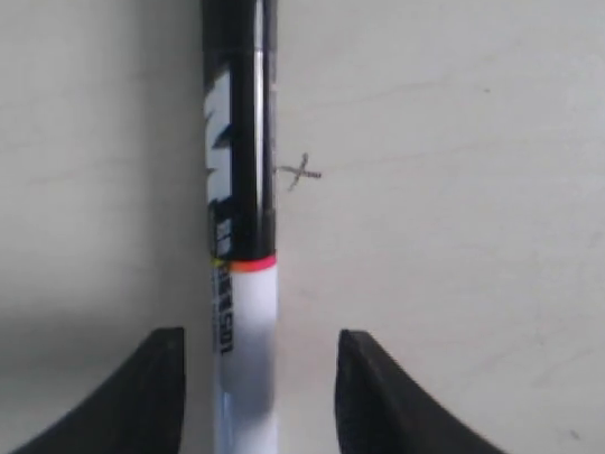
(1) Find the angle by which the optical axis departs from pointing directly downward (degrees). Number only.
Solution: 18
